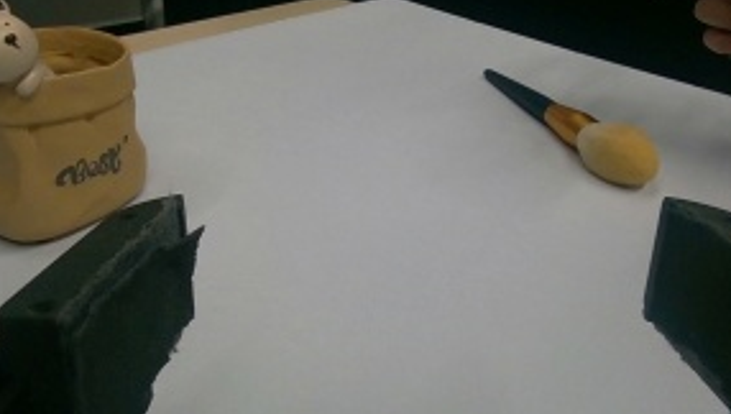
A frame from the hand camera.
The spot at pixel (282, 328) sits 23.3 cm from the camera.
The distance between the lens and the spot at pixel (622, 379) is 22.9 cm.
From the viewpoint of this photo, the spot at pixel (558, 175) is 36.8 cm away.
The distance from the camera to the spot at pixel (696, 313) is 8.5 cm.
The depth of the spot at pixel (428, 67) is 50.9 cm.
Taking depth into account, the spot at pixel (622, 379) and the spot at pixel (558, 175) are 16.8 cm apart.
